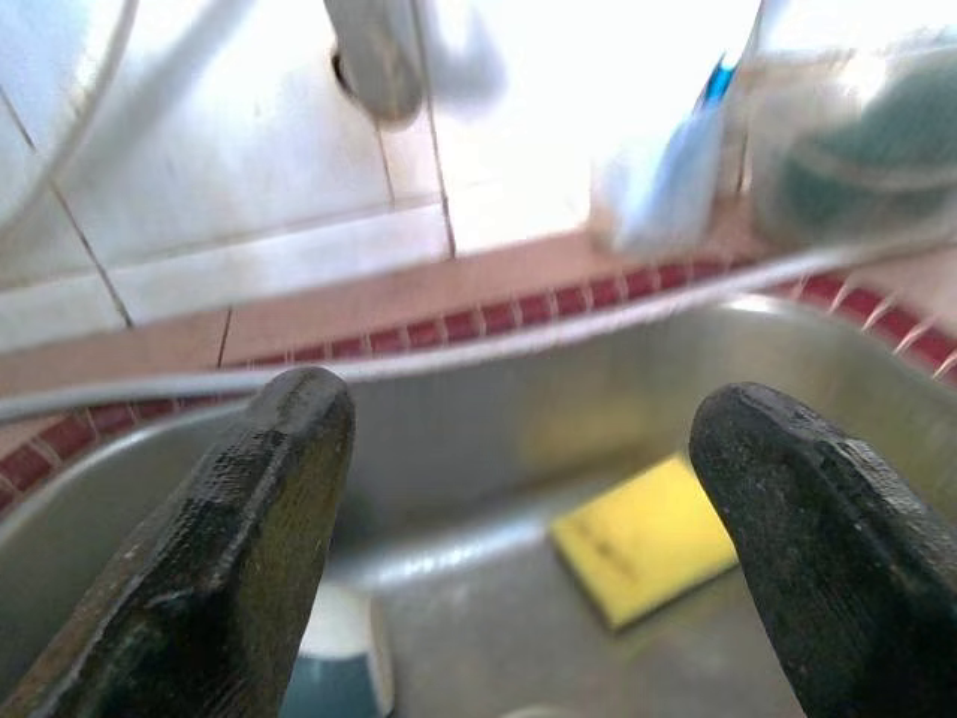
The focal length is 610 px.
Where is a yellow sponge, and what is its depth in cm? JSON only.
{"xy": [649, 539], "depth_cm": 33.9}
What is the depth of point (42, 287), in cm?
31.6
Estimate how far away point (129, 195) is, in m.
0.304
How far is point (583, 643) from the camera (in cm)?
32.6
